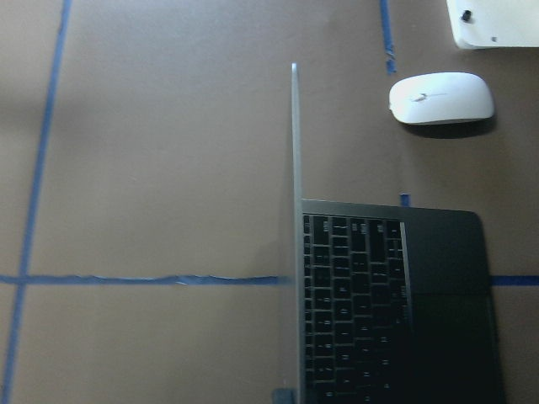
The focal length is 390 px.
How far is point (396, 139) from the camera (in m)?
0.434
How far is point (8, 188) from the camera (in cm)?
42.2
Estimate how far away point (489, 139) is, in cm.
43.2
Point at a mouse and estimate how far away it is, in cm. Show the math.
Location: (448, 97)
Edge pixels: (389, 98), (492, 98)
Span in pixels = 492 - 389 = 103 px
Physical span ≈ 11.1 cm
Depth = focal length × physical span / span in pixels = 390 × 11.1 / 103 = 42.0 cm
